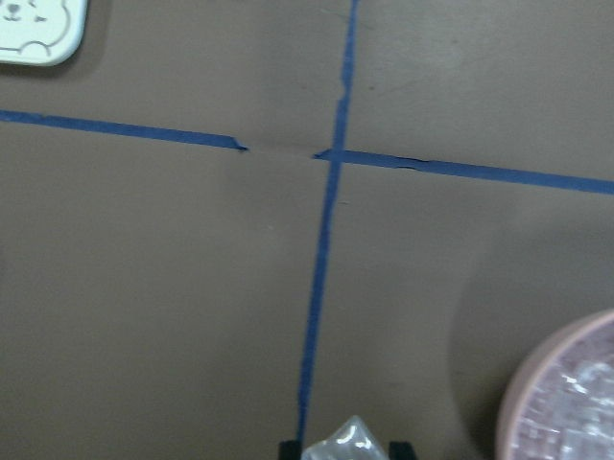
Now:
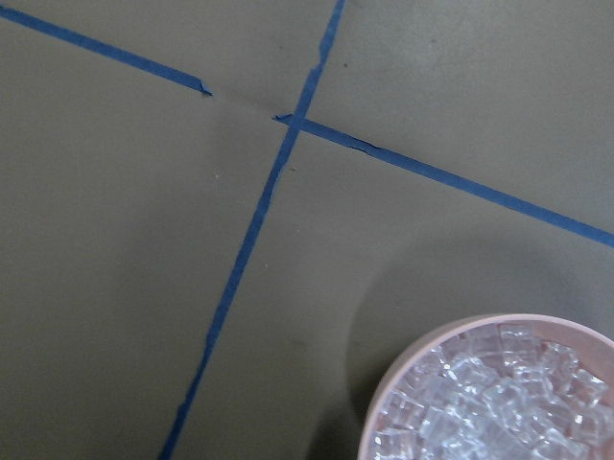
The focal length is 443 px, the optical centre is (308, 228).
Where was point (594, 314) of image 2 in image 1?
out of view
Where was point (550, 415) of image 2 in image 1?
out of view
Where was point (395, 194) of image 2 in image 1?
[457, 202]
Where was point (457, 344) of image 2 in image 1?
[575, 352]
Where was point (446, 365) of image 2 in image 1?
[569, 378]
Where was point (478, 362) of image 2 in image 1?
[606, 368]
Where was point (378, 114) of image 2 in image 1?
[418, 127]
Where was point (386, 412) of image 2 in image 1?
[517, 446]
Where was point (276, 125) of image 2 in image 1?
[317, 163]
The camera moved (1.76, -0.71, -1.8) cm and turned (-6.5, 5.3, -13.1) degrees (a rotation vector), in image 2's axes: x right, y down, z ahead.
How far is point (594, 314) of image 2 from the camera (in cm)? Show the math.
Same point in image 1: out of view, so can't triangulate
Estimated depth ≈ 37.0 cm
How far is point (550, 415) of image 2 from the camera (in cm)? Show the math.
Same point in image 1: out of view, so can't triangulate
Estimated depth ≈ 31.7 cm
